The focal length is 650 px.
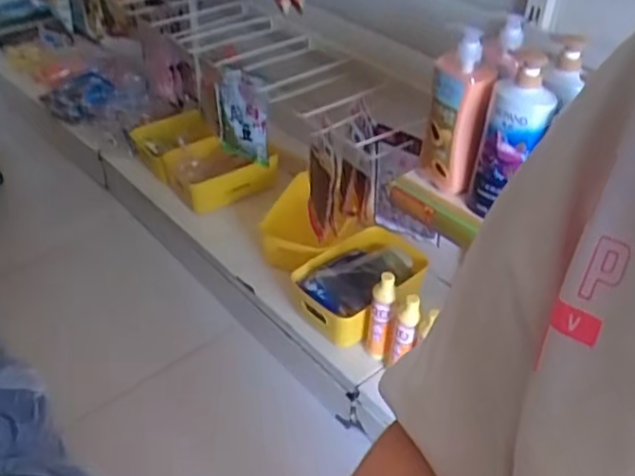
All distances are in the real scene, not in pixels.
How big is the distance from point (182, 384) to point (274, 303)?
0.947 ft

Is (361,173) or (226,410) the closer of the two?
(361,173)

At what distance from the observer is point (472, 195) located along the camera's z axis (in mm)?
1006

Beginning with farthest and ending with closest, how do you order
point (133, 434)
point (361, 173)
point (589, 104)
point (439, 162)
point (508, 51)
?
point (133, 434), point (361, 173), point (439, 162), point (508, 51), point (589, 104)

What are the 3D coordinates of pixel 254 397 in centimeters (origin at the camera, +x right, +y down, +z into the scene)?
(-14.8, 37.4, 152.2)

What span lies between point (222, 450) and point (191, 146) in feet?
3.502

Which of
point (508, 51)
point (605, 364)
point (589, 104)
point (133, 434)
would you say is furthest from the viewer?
point (133, 434)

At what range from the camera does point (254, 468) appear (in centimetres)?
154.7

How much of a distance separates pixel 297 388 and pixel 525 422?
4.370 feet

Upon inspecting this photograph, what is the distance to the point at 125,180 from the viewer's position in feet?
6.863

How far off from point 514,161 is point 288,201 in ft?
3.235

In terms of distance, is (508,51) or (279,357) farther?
(279,357)

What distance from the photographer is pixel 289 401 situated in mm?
1553

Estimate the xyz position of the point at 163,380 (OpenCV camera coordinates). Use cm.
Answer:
(-36.4, 33.7, 153.3)

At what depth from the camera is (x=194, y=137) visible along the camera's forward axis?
2214mm

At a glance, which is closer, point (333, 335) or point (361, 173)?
point (361, 173)

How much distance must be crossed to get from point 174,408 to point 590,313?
140.9 cm

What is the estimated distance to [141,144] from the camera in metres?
2.380

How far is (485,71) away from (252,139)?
0.947m

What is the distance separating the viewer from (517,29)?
984 millimetres

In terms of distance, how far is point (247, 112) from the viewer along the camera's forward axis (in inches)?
65.18

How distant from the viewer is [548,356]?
0.786 ft

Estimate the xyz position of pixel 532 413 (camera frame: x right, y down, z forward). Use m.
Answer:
(0.083, 0.068, 0.250)
